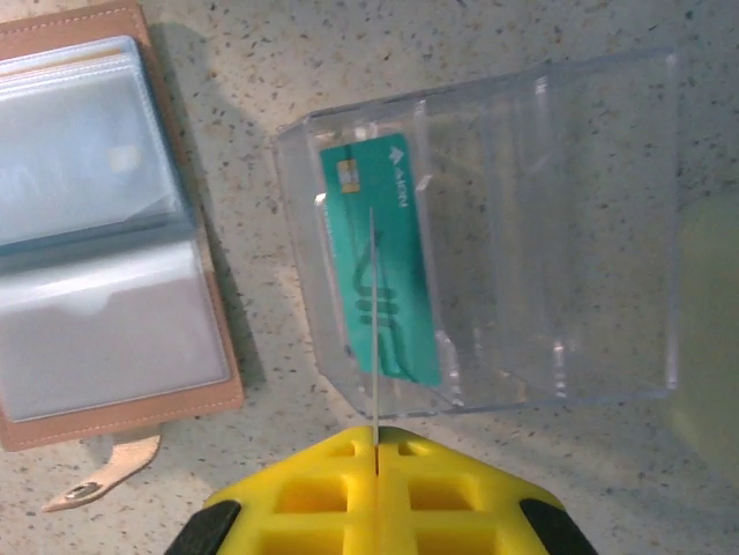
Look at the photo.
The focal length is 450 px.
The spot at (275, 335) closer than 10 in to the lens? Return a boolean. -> True
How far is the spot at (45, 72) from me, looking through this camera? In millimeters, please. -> It's 157 mm away.
